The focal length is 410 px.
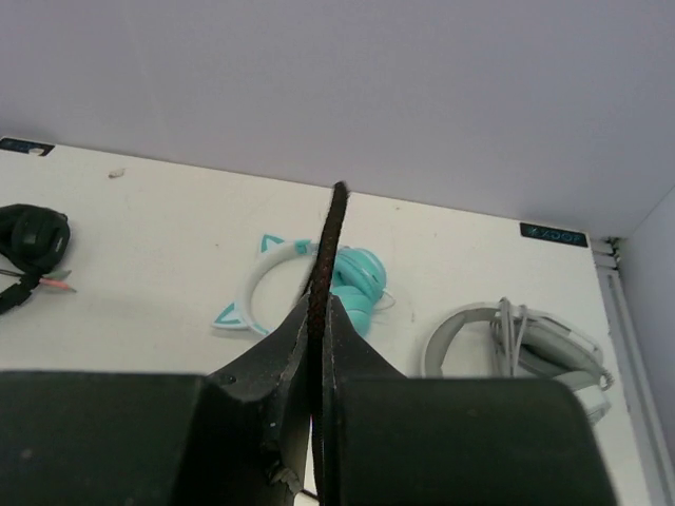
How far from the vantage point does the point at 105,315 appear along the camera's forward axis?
22.32 inches

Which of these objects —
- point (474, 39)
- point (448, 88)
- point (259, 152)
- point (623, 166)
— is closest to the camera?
point (474, 39)

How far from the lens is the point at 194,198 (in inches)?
27.91

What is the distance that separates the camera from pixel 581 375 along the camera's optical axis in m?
0.437

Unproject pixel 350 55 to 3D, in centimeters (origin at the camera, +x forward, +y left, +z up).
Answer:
(54.9, -1.7, 27.3)

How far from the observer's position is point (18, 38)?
2.063ft

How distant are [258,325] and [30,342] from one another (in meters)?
0.307

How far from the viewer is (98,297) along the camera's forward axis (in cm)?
58.4

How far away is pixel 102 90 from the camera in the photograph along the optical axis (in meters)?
0.671

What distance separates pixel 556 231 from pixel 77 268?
763 millimetres

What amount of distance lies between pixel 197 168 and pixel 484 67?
508 millimetres

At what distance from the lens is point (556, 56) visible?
0.500 metres

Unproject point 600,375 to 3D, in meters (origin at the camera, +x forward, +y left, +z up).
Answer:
(0.453, -0.291, -0.130)

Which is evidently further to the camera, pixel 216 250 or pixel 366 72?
pixel 216 250

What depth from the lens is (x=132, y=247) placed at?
0.640 m

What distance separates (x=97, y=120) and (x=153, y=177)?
138mm

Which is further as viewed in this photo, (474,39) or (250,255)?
(250,255)
